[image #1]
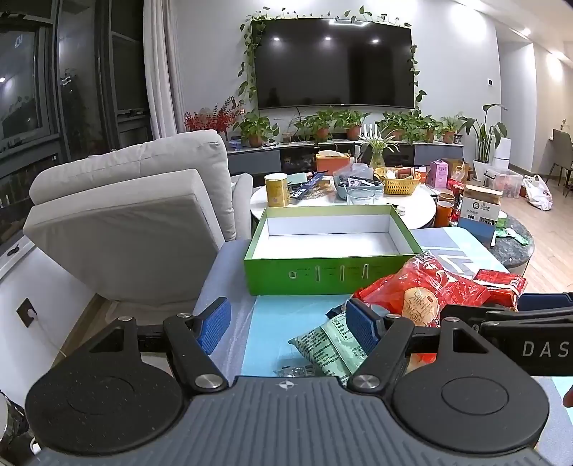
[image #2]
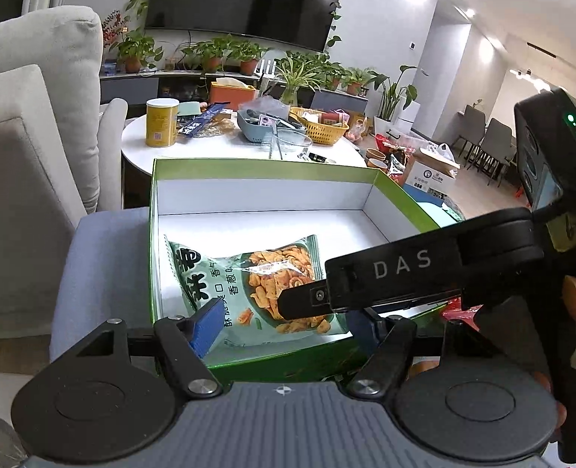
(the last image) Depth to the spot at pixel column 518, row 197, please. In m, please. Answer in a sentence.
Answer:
The distance from the camera to the spot at pixel column 518, row 197 is 3.35m.
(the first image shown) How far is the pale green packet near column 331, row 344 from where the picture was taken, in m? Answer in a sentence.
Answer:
Seen from the camera, the pale green packet near column 331, row 344 lies at a depth of 0.26m.
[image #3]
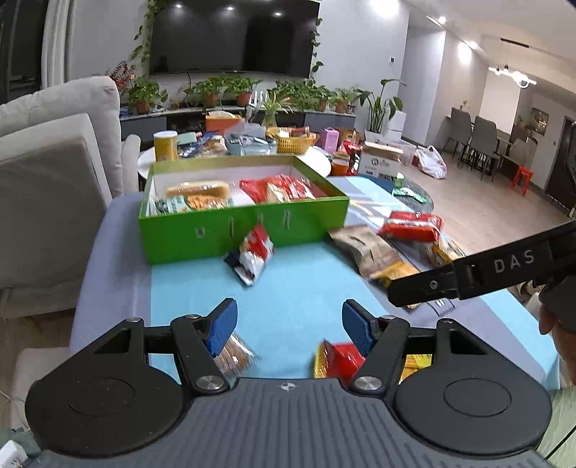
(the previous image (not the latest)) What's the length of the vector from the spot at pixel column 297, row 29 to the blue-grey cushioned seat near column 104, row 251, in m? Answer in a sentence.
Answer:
The distance separating the spot at pixel column 297, row 29 and the blue-grey cushioned seat near column 104, row 251 is roughly 2.54m.
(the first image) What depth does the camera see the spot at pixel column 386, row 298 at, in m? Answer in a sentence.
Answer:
The depth at the spot at pixel column 386, row 298 is 0.30m.
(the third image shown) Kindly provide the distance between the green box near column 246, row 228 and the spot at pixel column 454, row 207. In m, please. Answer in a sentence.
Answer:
Measured in 3D, the distance from the green box near column 246, row 228 to the spot at pixel column 454, row 207 is 2.30m.
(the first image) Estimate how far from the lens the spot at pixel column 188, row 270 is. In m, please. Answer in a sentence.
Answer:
The depth at the spot at pixel column 188, row 270 is 0.70m.
